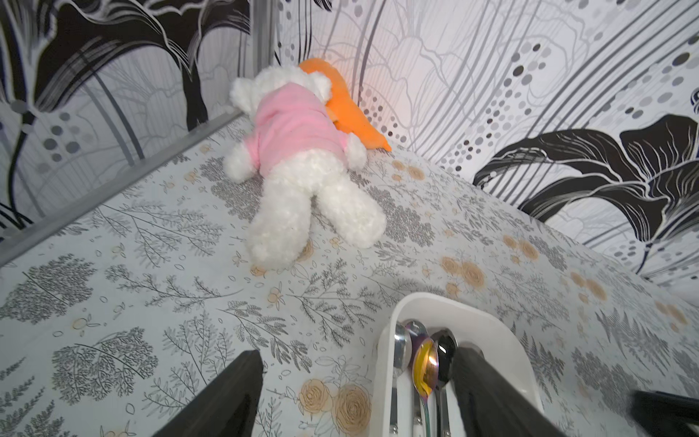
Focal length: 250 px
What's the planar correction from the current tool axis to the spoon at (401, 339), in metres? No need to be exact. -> The gripper should go 0.05 metres right and 0.15 metres down.
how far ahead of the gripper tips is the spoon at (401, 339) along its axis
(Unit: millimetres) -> That'd be 125 millimetres.
